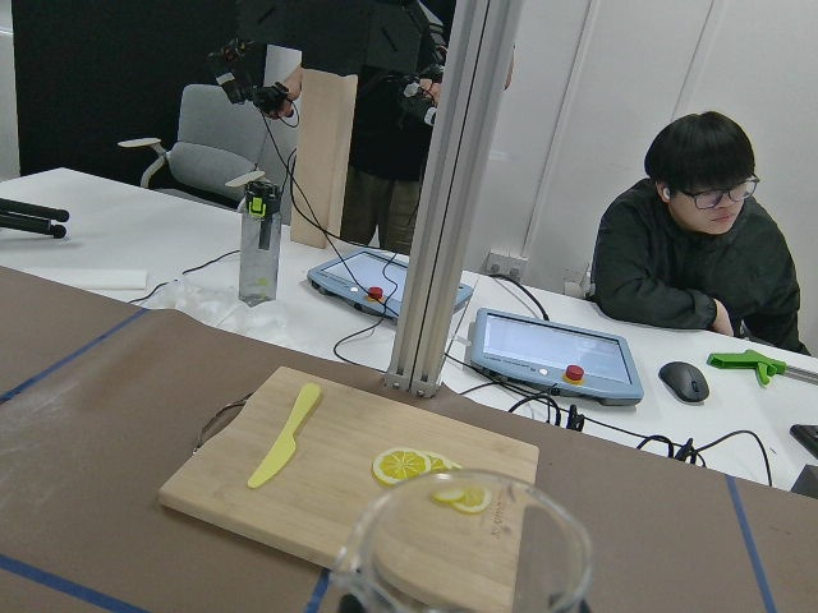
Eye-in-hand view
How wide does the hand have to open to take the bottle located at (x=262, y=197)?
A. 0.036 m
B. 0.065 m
B
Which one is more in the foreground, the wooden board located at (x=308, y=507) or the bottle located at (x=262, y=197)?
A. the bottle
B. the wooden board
B
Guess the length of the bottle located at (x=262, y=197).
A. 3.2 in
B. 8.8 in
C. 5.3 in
B
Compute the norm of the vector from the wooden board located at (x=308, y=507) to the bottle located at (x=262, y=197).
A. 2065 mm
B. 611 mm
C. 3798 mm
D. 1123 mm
B
